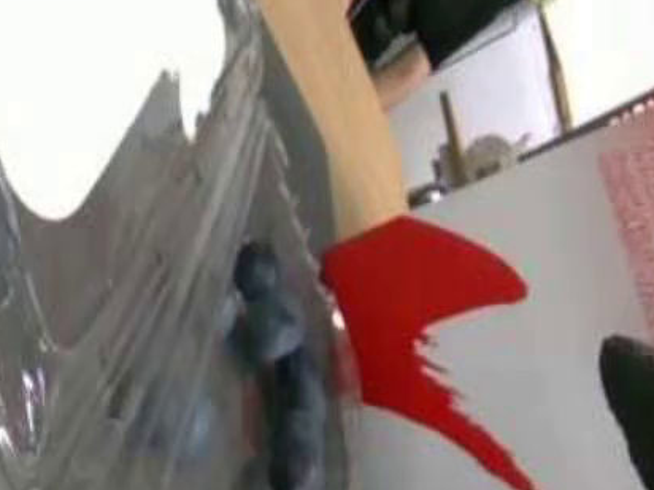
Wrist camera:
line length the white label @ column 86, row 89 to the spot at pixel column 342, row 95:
40 cm
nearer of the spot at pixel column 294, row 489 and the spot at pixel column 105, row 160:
The spot at pixel column 105, row 160
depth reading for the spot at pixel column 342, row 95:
61 cm
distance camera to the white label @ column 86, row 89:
22 cm
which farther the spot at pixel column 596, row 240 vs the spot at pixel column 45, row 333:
The spot at pixel column 596, row 240
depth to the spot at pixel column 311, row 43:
56 cm
